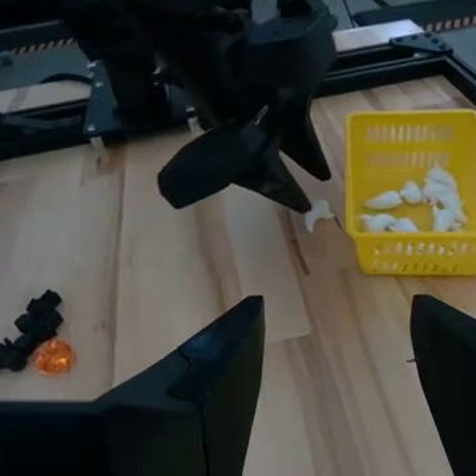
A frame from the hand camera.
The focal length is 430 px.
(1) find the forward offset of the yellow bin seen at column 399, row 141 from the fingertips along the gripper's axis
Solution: About 296 millimetres
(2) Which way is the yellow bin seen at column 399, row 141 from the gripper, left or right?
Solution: Right
